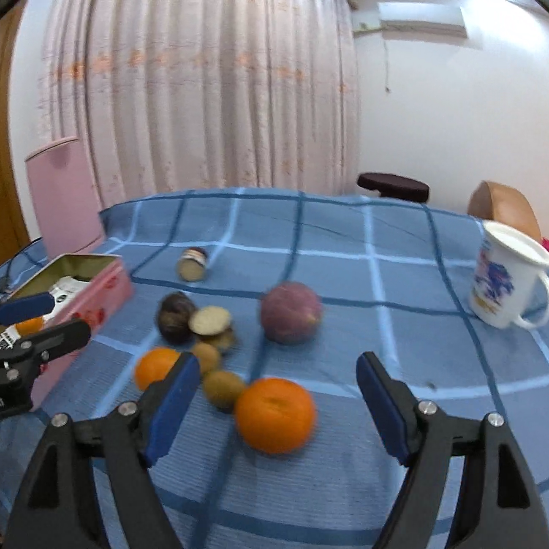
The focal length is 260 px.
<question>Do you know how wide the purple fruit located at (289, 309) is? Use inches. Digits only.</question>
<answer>2</answer>
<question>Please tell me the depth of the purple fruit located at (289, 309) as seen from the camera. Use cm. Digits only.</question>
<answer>19</answer>
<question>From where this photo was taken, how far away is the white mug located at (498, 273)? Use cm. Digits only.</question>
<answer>19</answer>
